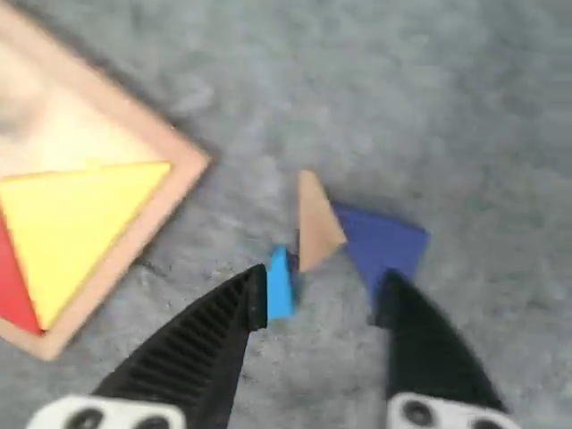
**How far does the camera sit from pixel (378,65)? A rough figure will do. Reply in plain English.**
Along the camera's viewing axis, pixel (378,65) is 162 mm out.

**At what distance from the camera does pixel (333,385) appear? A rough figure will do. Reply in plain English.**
The image puts pixel (333,385) at a depth of 209 mm.

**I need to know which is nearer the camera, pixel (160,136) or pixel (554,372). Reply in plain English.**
Between pixel (160,136) and pixel (554,372), the one more in the foreground is pixel (160,136).

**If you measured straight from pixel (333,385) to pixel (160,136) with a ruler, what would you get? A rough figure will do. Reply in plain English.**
The 3D distance between pixel (333,385) and pixel (160,136) comes to 148 mm.

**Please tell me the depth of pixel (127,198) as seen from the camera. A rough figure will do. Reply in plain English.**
The estimated depth of pixel (127,198) from the camera is 162 mm.

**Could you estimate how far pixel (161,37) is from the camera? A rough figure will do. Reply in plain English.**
Along the camera's viewing axis, pixel (161,37) is 153 mm out.

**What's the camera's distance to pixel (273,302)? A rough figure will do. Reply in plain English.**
The camera is separated from pixel (273,302) by 182 mm.

